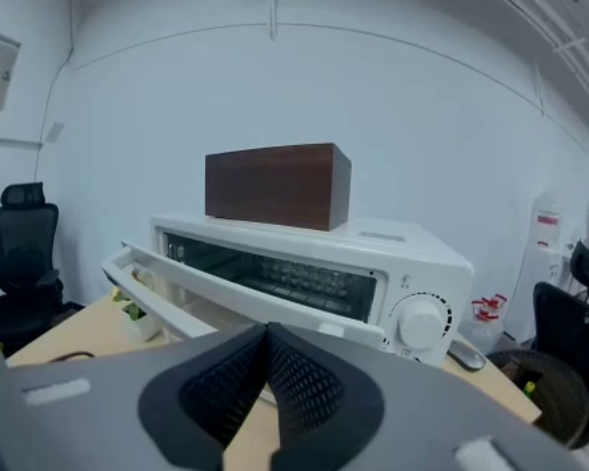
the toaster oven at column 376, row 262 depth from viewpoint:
16.4 centimetres
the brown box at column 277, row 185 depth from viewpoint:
23.7 centimetres
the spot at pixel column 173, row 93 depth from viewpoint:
88.6 centimetres
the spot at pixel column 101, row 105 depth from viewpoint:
88.0 centimetres
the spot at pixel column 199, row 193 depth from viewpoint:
102.7 centimetres
